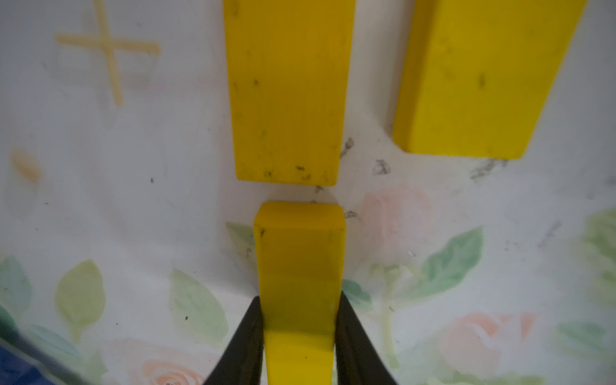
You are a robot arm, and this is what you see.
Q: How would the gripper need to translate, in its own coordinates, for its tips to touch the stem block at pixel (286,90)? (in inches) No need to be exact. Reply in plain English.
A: 0 inches left, 3 inches up and 0 inches back, gripper frame.
